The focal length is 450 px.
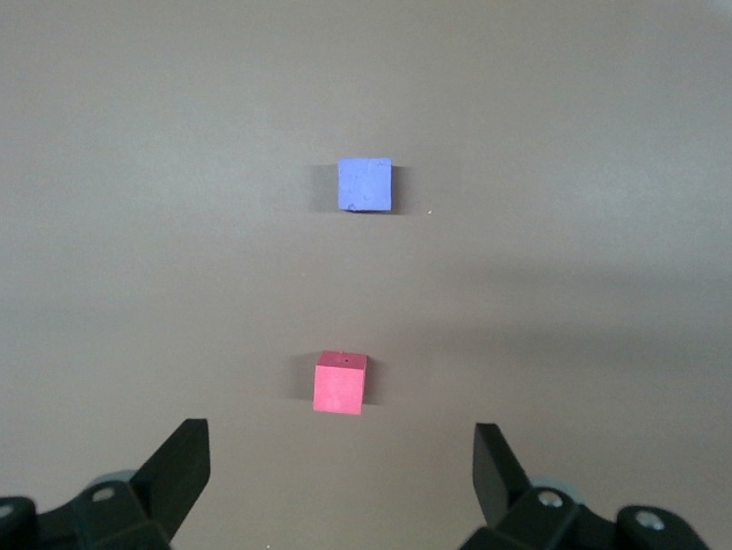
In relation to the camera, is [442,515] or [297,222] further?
[442,515]

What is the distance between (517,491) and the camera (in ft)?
0.372

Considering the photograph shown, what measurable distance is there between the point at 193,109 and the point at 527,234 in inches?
17.99

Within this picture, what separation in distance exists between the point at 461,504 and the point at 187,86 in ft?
2.206

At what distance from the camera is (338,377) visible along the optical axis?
55.2cm

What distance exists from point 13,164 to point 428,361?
61.2cm

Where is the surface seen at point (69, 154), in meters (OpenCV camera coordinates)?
(-0.391, -0.158, 0.592)

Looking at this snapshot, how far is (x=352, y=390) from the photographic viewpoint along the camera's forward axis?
55.4 centimetres

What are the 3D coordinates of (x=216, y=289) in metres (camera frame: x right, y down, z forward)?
(-0.201, 0.020, 0.606)

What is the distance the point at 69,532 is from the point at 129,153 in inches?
23.11

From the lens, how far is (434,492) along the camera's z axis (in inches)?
24.72

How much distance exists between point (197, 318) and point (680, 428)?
67.0 centimetres

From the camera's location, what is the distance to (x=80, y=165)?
1.947 feet

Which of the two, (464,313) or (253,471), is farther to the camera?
(253,471)

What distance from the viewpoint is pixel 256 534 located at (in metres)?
0.652

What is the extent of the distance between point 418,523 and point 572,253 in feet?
1.421

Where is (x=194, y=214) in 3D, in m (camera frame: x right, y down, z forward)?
(-0.226, -0.080, 0.594)

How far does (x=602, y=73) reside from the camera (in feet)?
1.784

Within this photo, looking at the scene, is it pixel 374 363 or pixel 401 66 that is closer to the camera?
pixel 401 66

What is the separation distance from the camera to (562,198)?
0.566 metres

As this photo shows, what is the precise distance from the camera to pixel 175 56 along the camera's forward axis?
569 millimetres
